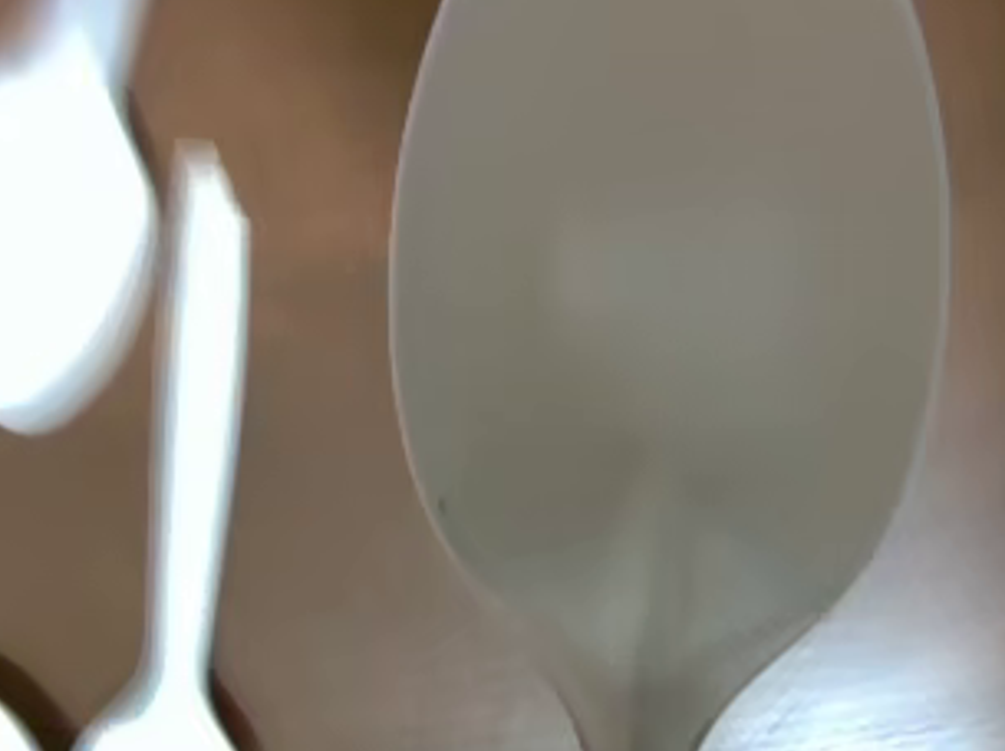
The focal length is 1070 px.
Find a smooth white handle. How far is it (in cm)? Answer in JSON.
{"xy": [209, 281], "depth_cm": 21.9}
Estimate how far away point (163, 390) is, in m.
0.224
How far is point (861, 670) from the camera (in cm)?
22.9
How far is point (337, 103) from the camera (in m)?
0.213
